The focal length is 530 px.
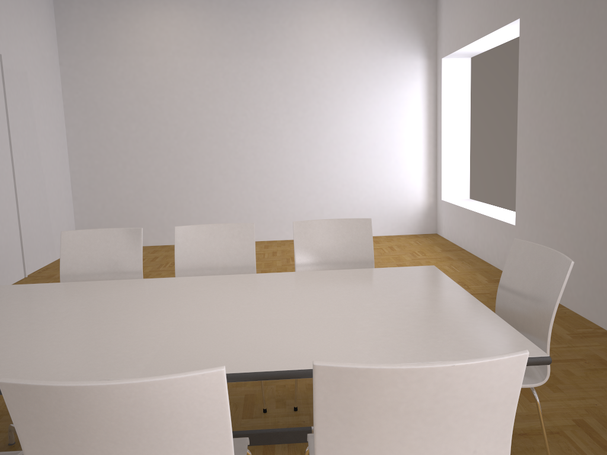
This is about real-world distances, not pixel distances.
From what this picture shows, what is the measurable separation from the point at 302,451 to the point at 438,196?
568 cm

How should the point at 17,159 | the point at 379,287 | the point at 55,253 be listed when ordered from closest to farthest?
1. the point at 379,287
2. the point at 17,159
3. the point at 55,253

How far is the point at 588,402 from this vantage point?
2.74m

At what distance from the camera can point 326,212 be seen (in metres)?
7.58

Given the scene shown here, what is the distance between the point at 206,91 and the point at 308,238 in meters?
4.73

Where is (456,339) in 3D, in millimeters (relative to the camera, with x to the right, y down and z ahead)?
(511, 413, 1758)

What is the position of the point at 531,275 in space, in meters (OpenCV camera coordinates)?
(0.96, 0.25, 2.22)

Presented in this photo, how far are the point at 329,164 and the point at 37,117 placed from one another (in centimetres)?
380

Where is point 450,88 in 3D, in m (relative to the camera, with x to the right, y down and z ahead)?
(2.01, -1.75, 7.19)

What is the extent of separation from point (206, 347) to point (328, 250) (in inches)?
58.1

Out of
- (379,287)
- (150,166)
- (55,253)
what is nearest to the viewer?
(379,287)

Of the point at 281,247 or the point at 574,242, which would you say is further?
the point at 281,247

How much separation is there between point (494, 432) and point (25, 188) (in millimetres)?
6089

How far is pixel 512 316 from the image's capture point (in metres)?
2.31

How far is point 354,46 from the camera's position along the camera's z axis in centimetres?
728

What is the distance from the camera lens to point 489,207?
6431 millimetres

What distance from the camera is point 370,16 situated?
7234 millimetres

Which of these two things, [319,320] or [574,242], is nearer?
[319,320]

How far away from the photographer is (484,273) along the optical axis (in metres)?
5.38

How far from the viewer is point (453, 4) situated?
21.7 feet

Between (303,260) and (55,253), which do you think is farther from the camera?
(55,253)

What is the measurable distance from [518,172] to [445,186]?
238 cm

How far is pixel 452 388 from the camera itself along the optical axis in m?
1.14
